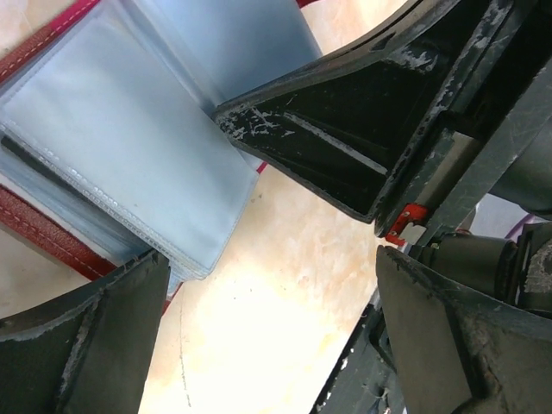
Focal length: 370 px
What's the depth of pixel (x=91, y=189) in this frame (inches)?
4.8 in
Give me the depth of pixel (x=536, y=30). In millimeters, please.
102 mm
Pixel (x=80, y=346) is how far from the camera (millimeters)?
81 mm
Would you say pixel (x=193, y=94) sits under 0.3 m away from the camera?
Yep
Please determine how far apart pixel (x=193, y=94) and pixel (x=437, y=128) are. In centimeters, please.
9.6 cm
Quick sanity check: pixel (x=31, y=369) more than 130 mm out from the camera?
Nope
